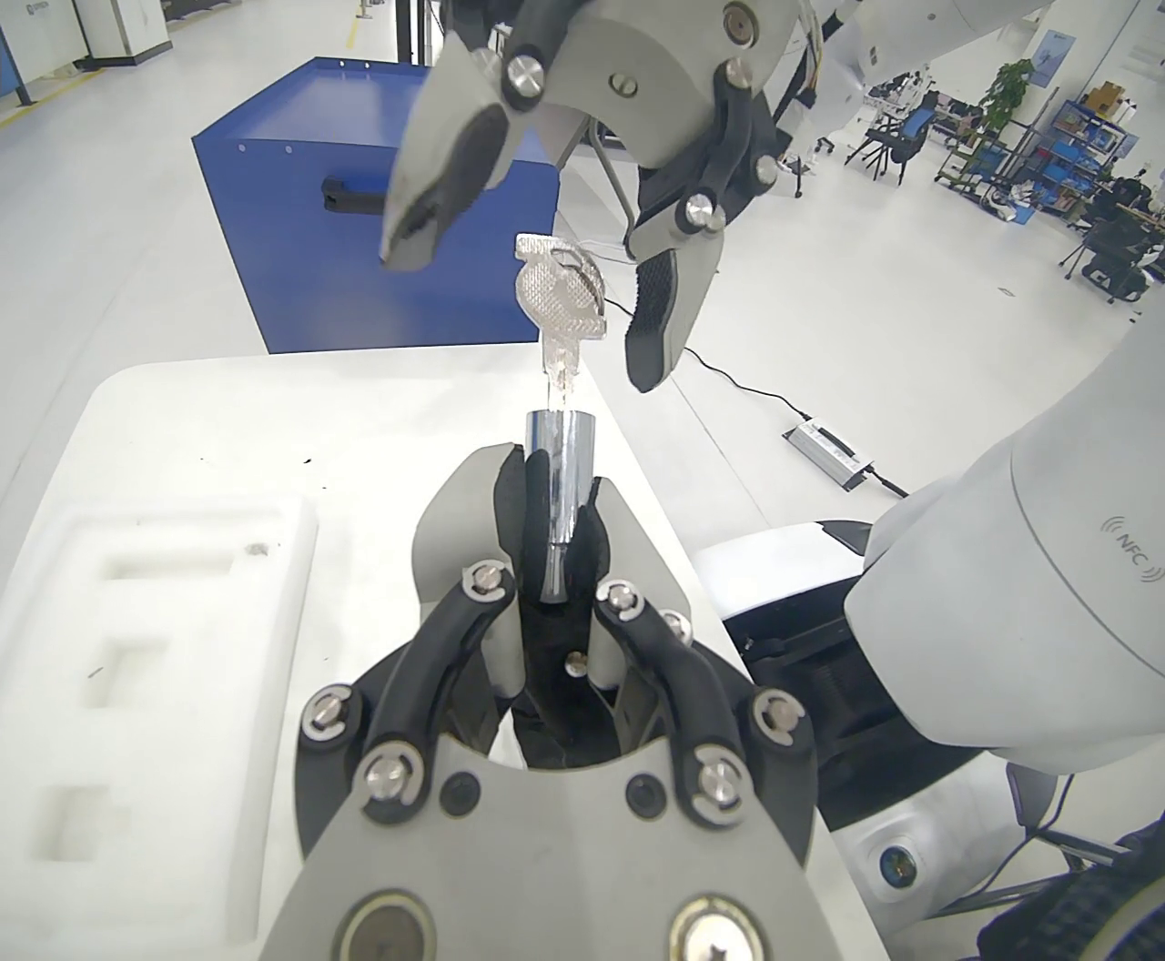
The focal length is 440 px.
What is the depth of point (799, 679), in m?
0.718
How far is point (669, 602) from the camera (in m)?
0.092
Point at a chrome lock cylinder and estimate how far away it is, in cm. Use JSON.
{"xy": [561, 473], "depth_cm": 11.6}
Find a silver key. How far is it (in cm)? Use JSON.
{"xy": [561, 300], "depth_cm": 12.9}
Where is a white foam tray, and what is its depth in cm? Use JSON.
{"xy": [136, 636], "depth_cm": 29.0}
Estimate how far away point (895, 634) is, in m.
0.352
